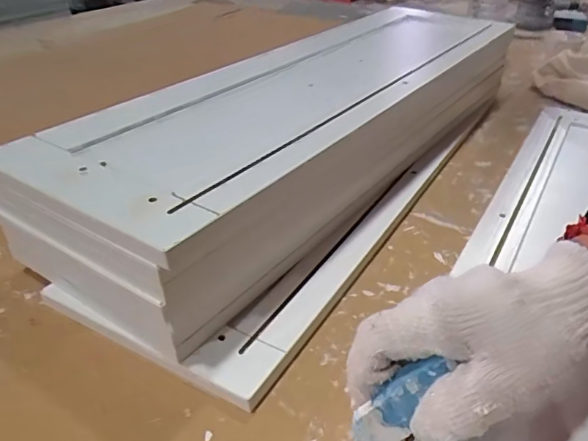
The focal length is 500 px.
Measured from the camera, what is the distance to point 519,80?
0.782 metres

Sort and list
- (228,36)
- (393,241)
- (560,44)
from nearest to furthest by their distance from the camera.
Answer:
(393,241) < (560,44) < (228,36)

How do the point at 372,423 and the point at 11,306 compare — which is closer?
the point at 372,423

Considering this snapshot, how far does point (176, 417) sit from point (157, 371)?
35mm

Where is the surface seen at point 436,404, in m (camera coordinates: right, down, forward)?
(0.066, 0.085, 0.221)

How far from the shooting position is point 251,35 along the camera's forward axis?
125.5cm

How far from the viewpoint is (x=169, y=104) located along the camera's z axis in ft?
1.345

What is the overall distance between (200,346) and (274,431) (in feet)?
0.234

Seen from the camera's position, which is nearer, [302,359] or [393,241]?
[302,359]

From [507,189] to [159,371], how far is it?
0.344 m

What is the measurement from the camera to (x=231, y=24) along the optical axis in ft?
3.950

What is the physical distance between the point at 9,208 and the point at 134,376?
142 millimetres

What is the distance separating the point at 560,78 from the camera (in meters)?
0.659

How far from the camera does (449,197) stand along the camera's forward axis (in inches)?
18.97

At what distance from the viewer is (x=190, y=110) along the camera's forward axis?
0.415m

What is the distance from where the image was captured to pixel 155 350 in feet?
1.024

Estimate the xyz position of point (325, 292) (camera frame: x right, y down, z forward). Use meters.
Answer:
(0.023, 0.052, 0.350)

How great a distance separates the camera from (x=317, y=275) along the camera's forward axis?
0.363 m

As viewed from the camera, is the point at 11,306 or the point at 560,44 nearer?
the point at 11,306

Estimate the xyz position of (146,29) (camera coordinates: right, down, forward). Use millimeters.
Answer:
(-313, -409, 1100)

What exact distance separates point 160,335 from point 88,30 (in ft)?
3.273

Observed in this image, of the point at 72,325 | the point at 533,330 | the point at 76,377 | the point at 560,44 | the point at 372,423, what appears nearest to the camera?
the point at 533,330

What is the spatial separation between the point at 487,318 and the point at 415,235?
0.695 feet
